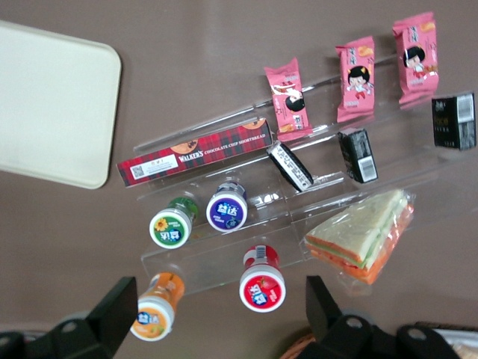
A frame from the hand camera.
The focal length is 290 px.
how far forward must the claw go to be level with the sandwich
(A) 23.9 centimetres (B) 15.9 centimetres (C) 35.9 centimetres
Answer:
(B)
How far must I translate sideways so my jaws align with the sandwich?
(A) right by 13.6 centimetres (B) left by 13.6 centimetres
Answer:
(A)
